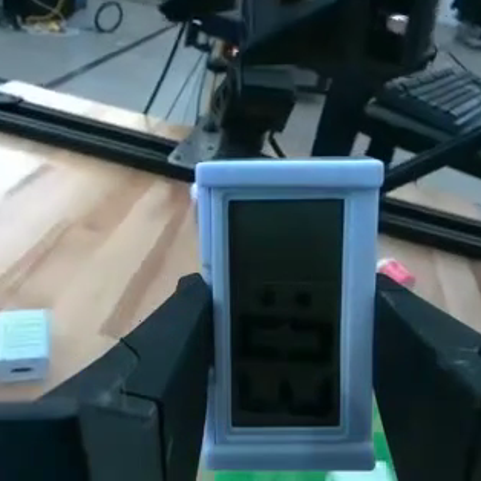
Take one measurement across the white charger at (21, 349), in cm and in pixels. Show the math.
Actual size ≈ 5.0 cm
Opposite edges: (21, 310), (21, 380)
Size in pixels = 380 - 310 = 70 px
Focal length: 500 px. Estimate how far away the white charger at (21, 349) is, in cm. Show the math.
Depth = focal length · actual size / size in pixels = 500 · 5.0 / 70 = 35.7 cm
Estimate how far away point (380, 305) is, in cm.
9.1
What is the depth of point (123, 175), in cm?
61.2
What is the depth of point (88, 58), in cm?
369.2
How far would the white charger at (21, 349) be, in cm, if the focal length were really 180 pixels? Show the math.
Depth = focal length · actual size / size in pixels = 180 · 5.0 / 70 = 12.9 cm
